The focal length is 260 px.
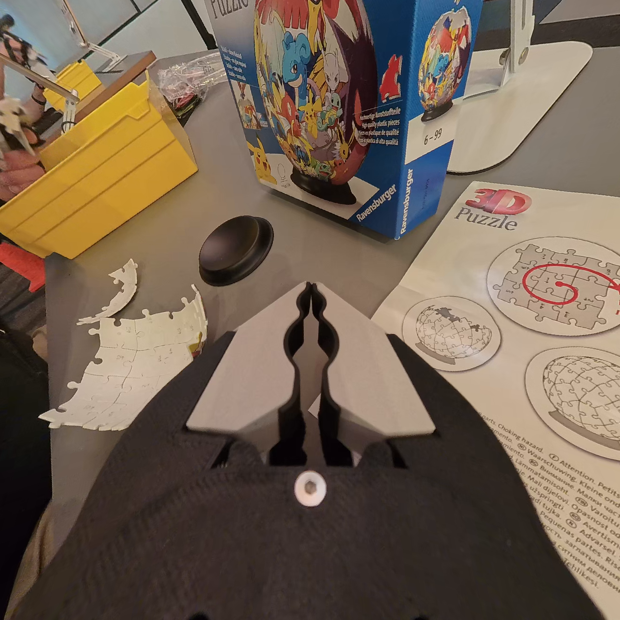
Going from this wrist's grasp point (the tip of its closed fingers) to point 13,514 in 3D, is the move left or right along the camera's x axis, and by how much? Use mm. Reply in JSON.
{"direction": "left", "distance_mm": 254}

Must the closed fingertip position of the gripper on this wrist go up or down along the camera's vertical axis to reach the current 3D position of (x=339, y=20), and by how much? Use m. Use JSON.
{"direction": "up", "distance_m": 0.131}

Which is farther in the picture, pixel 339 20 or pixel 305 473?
pixel 339 20

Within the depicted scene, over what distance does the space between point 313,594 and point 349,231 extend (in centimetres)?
22.1

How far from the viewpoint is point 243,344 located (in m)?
0.09

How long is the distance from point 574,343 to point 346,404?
0.13m

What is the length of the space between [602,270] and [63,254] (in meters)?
0.62

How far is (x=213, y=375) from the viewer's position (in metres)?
0.08

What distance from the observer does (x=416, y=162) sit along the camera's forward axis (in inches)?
6.04

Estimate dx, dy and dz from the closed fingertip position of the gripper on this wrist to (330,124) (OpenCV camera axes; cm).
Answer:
(1.3, -10.8, 2.0)

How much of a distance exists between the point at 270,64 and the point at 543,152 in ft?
0.67

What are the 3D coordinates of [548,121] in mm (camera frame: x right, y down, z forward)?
(184, -145, 200)

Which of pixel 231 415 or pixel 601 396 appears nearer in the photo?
pixel 231 415

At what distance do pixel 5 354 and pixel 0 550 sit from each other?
182 mm

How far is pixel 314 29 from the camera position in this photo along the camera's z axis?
0.14 m

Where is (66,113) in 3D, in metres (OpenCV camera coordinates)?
(-0.998, -0.803, 1.065)

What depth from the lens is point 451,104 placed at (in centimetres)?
14.5

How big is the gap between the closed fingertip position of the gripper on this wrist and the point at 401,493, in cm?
11.6

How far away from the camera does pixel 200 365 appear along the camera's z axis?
8.1 centimetres

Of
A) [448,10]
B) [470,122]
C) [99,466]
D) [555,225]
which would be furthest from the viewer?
[470,122]

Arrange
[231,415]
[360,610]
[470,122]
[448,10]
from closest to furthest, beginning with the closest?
[360,610] → [231,415] → [448,10] → [470,122]

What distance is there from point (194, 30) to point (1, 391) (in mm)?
5422

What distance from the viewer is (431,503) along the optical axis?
48mm

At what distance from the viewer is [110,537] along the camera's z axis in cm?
4.6

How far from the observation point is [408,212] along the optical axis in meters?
0.18

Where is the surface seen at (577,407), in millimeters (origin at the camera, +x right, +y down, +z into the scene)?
(119, 43, 116)
